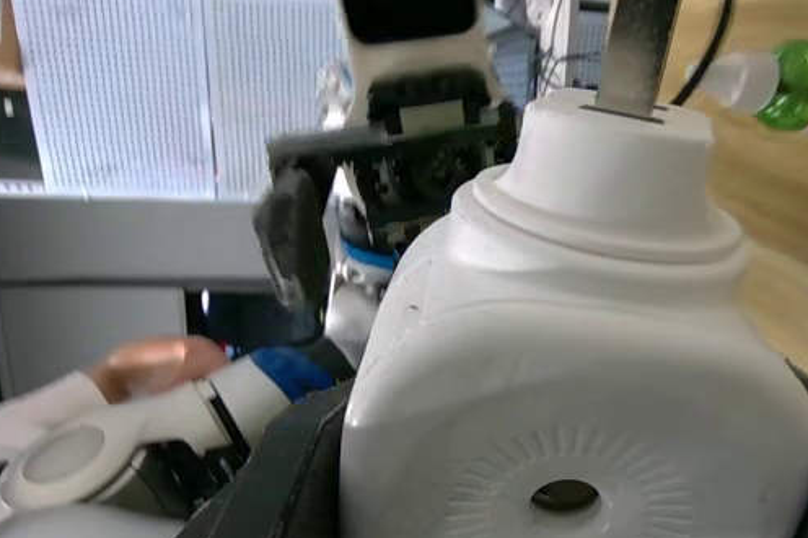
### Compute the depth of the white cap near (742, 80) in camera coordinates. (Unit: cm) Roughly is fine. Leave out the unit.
32

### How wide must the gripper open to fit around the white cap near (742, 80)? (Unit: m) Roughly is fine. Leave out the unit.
0.04

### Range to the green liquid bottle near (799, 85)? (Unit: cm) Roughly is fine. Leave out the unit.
32

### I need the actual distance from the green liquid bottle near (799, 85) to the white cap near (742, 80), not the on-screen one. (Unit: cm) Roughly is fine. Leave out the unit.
3

